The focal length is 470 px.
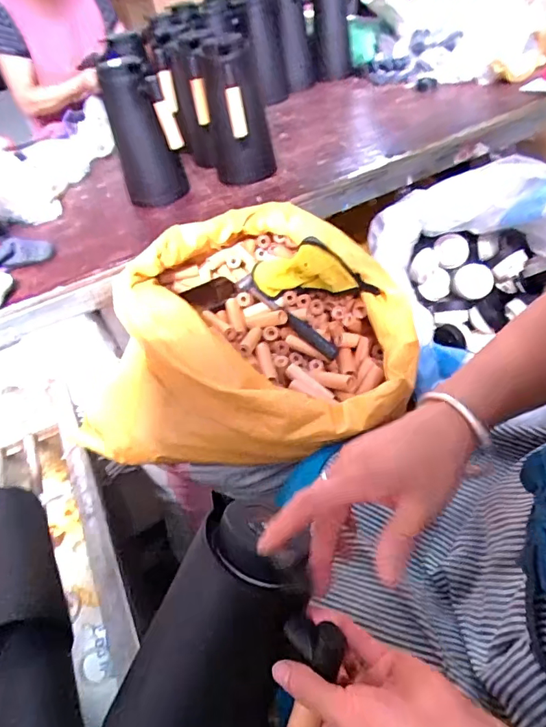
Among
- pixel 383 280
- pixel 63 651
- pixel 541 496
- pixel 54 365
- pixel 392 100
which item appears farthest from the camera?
pixel 392 100

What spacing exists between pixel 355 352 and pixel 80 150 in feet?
3.669

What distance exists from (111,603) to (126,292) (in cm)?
40.2

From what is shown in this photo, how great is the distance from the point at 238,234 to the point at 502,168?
478 mm

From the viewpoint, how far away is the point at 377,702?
0.283 metres

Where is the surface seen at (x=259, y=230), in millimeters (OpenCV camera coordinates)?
(-23, -230, 816)

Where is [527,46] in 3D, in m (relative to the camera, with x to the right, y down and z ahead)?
(0.563, -0.700, 1.040)

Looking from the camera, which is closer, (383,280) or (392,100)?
(383,280)

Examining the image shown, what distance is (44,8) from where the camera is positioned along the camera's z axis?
171.5 cm

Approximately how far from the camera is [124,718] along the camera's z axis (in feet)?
1.298

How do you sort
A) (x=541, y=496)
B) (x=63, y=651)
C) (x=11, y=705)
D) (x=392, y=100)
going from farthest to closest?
(x=392, y=100) → (x=63, y=651) → (x=11, y=705) → (x=541, y=496)

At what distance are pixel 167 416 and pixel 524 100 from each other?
0.999m

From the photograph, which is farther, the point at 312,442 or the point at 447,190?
the point at 447,190

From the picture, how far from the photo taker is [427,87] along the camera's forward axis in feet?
3.754

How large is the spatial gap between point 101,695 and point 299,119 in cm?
124.4

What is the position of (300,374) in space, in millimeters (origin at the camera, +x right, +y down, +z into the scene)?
(41, 16, 697)

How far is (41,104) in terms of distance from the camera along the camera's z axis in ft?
4.665

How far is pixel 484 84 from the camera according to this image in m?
1.094

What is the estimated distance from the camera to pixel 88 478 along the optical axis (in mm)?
692

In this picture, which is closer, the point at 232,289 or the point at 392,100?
the point at 232,289

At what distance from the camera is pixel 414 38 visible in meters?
1.198

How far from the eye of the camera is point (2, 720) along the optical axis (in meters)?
0.498

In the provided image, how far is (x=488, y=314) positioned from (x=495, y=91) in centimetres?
53.4
